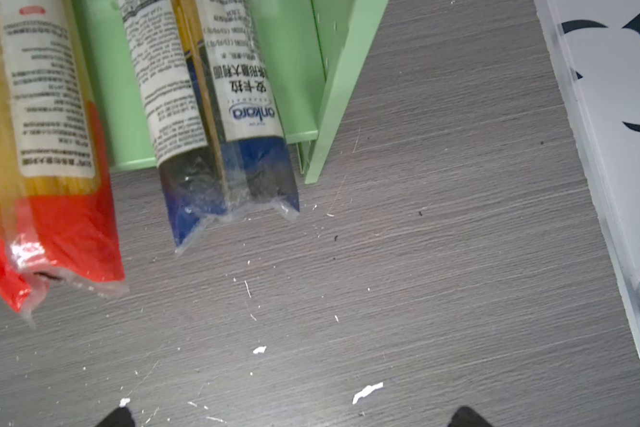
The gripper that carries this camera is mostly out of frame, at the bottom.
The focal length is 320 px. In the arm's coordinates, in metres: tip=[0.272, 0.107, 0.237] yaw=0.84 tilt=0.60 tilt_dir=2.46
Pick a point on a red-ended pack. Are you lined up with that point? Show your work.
Red-ended pack: pixel (37, 146)
Where the gripper would land if lowered vertically: (299, 323)
Offset right in the image ≈ -0.134 m
Offset up in the image ≈ 0.105 m
Image right, in the arm's axes = (cos(yaw), sin(yaw)) = (cos(0.84), sin(0.84)) = (0.667, 0.745)
Image up, in the arm's axes = (-sin(yaw), cos(yaw)) = (-0.745, 0.667)
Move = offset right * image right + offset up * image up = -0.134 * (0.667, 0.745) + 0.105 * (-0.745, 0.667) = (-0.168, -0.030) m
Target = tip + move = (0.272, 0.107) + (-0.168, -0.030) = (0.104, 0.077) m
Distance to move = sqrt((-0.168)^2 + (-0.030)^2) = 0.171 m
Lined up (within 0.02 m)? 0.171 >= 0.02, so no
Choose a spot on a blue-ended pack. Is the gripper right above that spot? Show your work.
Blue-ended pack: pixel (213, 111)
Where the gripper would land if lowered vertically: (299, 323)
Offset right in the image ≈ -0.047 m
Offset up in the image ≈ 0.127 m
Image right, in the arm's axes = (cos(yaw), sin(yaw)) = (cos(0.84), sin(0.84)) = (0.667, 0.745)
Image up, in the arm's axes = (-sin(yaw), cos(yaw)) = (-0.745, 0.667)
Move = offset right * image right + offset up * image up = -0.047 * (0.667, 0.745) + 0.127 * (-0.745, 0.667) = (-0.126, 0.050) m
Target = tip + move = (0.272, 0.107) + (-0.126, 0.050) = (0.146, 0.157) m
Distance to move = sqrt((-0.126)^2 + 0.050^2) = 0.136 m
Lined up (within 0.02 m)? 0.136 >= 0.02, so no
